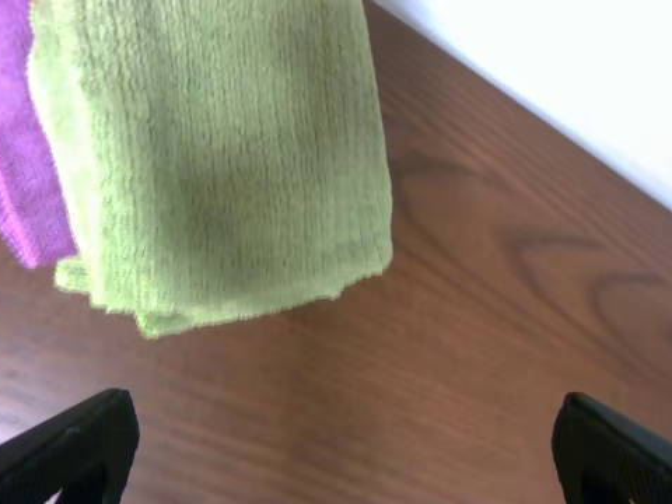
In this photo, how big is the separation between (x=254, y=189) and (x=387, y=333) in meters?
0.141

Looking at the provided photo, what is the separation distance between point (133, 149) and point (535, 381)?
12.18 inches

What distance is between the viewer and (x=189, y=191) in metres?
0.183

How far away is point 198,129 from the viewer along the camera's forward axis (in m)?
0.181

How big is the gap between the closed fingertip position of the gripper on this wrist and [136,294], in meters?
0.116

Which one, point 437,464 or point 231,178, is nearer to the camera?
point 231,178

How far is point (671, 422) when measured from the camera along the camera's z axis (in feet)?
1.290

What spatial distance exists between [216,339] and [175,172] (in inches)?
4.13

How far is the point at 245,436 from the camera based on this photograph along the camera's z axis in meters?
0.253

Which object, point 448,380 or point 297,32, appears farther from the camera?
point 448,380

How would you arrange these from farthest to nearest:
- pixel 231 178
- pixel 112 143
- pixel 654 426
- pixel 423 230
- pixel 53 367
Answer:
pixel 654 426 → pixel 423 230 → pixel 53 367 → pixel 231 178 → pixel 112 143

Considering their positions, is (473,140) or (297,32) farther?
(473,140)

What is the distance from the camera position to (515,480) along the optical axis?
324 millimetres

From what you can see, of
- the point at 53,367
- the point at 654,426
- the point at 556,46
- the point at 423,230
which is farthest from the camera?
the point at 654,426

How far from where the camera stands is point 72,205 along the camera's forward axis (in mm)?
173

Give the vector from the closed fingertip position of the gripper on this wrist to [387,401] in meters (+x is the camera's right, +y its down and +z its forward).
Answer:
(0.032, 0.061, 0.192)

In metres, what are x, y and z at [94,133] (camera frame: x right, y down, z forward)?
(-0.086, -0.042, 0.162)

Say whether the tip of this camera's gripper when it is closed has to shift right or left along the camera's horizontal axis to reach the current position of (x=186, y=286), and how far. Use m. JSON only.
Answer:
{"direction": "left", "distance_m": 0.061}

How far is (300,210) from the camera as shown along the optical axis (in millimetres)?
202

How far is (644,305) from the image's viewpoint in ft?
1.266

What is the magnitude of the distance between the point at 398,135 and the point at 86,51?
190 millimetres

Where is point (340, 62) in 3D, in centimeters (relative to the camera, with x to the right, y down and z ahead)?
(0.2, -8.5, 20.4)

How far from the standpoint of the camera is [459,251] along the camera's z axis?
1.028ft

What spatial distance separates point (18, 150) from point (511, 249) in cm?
29.8

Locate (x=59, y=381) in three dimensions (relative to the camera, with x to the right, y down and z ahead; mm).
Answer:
(-134, 63, 220)

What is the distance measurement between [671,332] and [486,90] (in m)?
0.277

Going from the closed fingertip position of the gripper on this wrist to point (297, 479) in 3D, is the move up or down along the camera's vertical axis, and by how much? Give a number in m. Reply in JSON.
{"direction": "down", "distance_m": 0.098}
